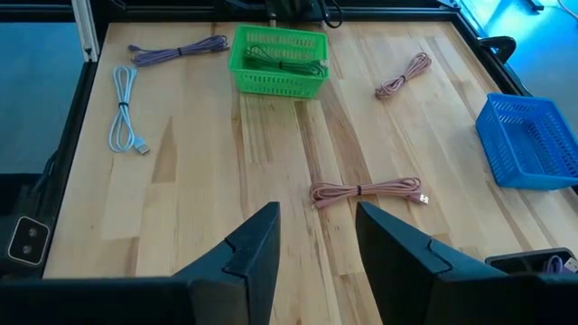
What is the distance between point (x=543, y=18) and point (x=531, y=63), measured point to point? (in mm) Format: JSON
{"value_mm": 700}
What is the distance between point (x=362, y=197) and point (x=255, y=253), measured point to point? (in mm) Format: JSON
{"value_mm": 358}
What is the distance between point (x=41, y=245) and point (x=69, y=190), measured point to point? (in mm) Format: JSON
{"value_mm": 76}
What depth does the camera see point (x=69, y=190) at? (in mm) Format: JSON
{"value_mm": 367}
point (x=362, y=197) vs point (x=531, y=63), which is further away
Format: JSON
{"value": "point (x=531, y=63)"}
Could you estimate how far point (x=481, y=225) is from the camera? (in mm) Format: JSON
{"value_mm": 404}
